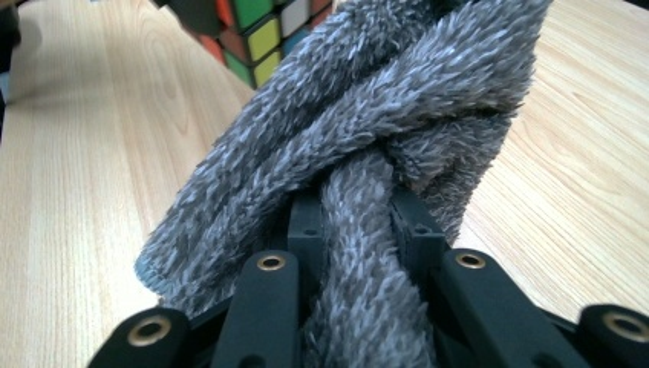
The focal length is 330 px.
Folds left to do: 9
1. Please report the distance between the lens and the point at (504, 232). Measure in centimeters. No need to be exact.
That's 19cm.
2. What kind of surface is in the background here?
A light wood-grain tabletop
3. Does the bunched cloth at (368, 138) sit beyond the 5cm mark from the camera?
yes
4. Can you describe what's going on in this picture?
A black gripper is holding a bunched, fluffy grey cloth in front of the camera. Behind it, part of a colorful puzzle cube is visible near the top, and there is a light wood-grain surface below.
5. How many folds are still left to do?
9 folds
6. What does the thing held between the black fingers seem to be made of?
Fluffy grey fabric
7. Of the point at (613, 236) and the point at (400, 85), which one is farther from the camera?
The point at (613, 236) is the more distant one.
